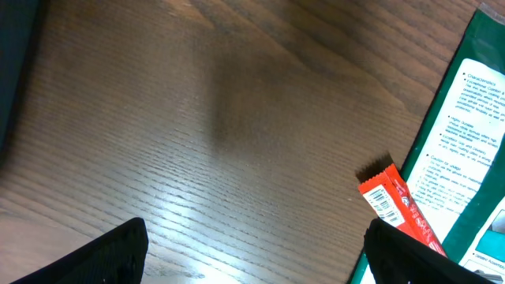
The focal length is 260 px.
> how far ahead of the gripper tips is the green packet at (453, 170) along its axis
approximately 9.6 centimeters
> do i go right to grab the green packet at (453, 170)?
yes
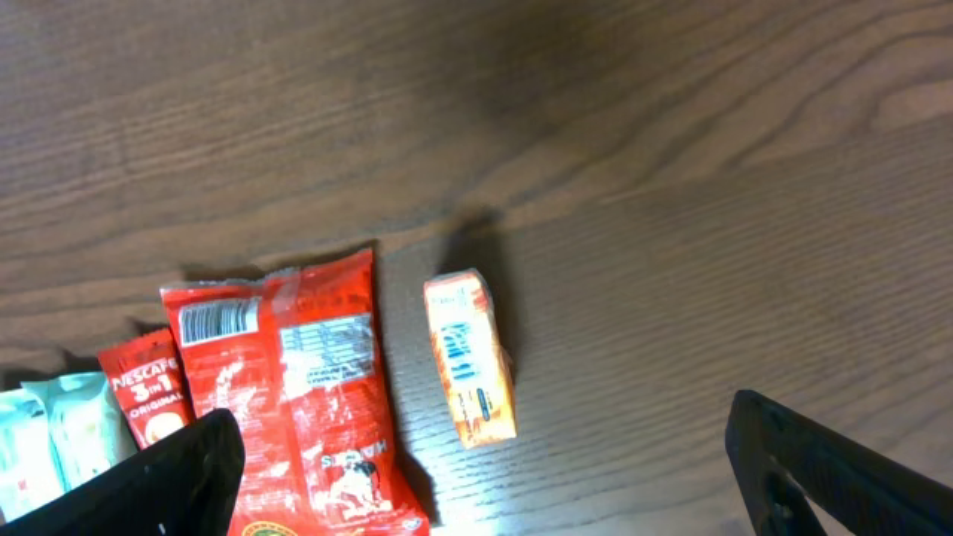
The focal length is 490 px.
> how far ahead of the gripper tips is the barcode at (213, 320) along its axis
approximately 13.2 centimeters
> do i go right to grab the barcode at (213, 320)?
no
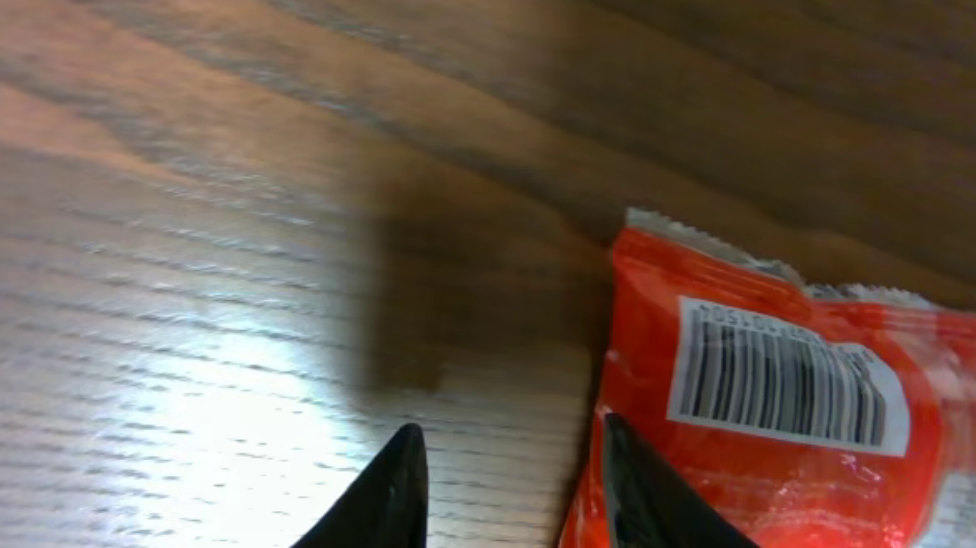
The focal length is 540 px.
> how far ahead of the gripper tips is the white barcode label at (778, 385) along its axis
approximately 1.3 centimeters
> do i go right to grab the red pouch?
yes
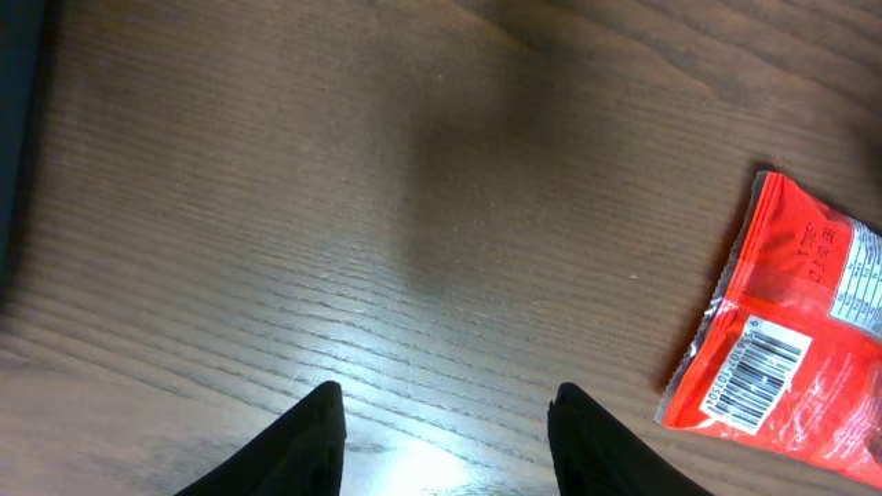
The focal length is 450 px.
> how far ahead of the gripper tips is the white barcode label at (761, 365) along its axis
approximately 6.7 centimeters
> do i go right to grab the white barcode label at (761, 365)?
yes
